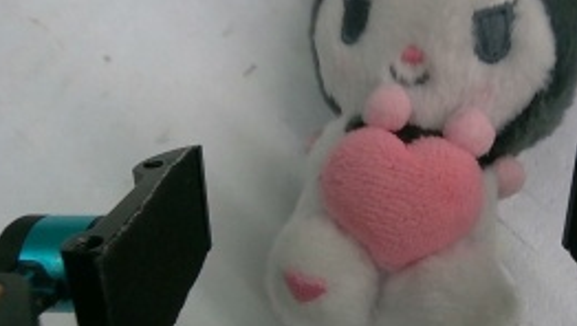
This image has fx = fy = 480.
[INFO] plush toy pixel: 421,144
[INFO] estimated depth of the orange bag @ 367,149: No orange bag visible
